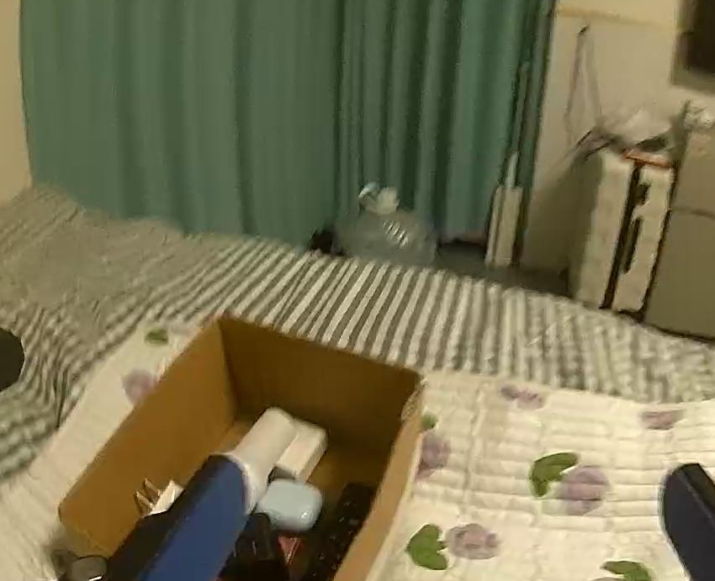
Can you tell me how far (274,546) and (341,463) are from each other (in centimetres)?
13.0

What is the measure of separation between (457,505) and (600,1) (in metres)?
2.033

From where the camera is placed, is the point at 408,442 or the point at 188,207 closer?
the point at 408,442

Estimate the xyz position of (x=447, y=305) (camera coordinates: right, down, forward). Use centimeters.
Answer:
(10.3, 1.7, 58.5)

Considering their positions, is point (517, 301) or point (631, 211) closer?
point (517, 301)

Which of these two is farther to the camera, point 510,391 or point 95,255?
point 95,255

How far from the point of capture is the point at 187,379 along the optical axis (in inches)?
15.63

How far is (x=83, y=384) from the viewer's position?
0.452 m

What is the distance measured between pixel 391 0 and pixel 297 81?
0.581 meters

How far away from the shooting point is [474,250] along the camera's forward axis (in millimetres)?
2400

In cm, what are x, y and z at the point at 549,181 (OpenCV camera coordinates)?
(80.2, -47.4, 206.6)

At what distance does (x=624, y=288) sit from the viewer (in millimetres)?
1726

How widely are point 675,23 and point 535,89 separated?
66.0 centimetres

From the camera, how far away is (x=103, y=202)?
1.222m

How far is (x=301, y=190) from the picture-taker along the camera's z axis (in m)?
2.132

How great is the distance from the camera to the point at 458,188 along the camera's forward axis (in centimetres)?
227.5

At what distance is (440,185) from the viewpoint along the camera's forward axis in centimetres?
229.5
